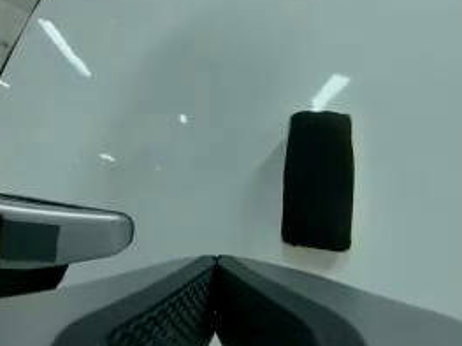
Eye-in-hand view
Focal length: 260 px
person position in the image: not in the image
